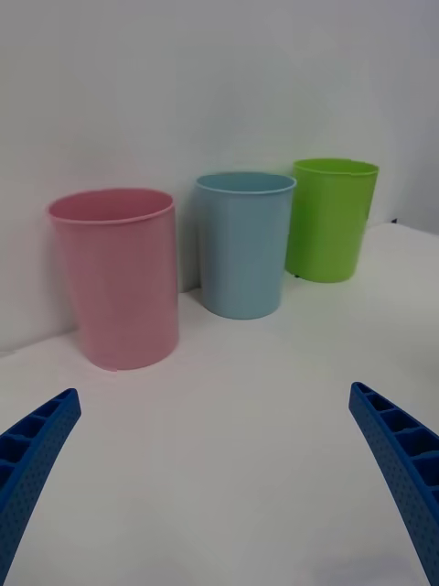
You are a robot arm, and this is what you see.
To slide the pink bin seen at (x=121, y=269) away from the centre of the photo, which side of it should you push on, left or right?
Right.
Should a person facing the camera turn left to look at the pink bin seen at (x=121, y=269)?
No.
